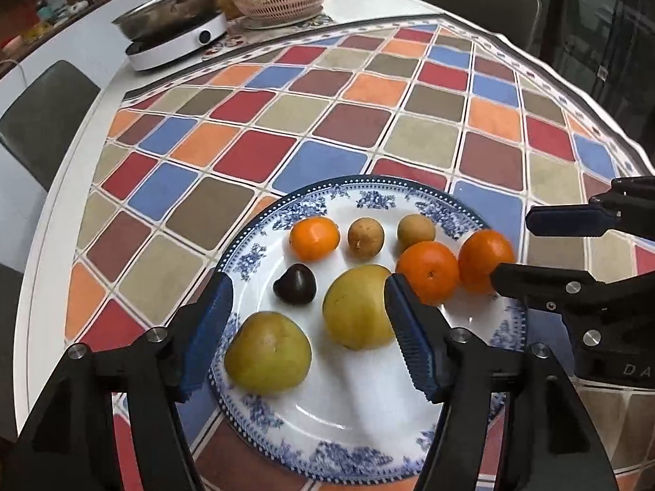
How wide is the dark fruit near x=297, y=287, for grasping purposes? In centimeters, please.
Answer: 2.5 centimeters
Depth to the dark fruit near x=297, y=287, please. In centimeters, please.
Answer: 17.7 centimeters
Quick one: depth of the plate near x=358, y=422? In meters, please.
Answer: 0.134 meters
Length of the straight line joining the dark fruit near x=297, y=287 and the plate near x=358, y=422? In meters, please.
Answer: 0.094 meters
